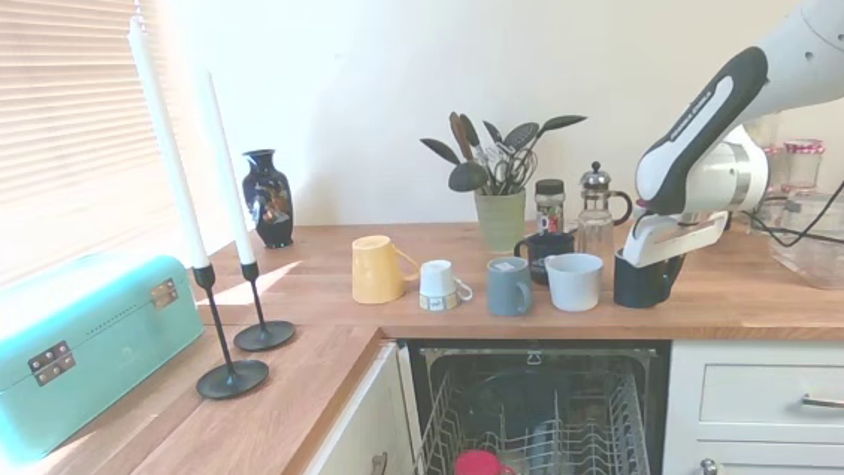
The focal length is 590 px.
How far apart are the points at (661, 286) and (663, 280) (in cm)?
1.2
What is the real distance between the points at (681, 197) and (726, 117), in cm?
13.3
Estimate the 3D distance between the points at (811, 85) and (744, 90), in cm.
6.4
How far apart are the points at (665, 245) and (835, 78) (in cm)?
38.3
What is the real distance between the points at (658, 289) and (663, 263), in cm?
5.9
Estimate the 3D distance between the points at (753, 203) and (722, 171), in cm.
7.4
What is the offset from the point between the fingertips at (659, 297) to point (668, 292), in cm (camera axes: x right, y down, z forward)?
1.1, -1.1, -1.4
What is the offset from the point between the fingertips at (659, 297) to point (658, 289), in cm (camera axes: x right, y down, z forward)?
-1.1, -1.6, -2.7
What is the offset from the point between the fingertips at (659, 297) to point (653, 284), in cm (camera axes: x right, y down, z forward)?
-1.7, -2.4, -2.1
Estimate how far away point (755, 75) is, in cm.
63.6
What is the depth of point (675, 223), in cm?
93.9
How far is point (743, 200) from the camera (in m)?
0.803
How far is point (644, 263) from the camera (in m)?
0.951
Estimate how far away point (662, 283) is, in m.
1.022
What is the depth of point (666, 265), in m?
1.000
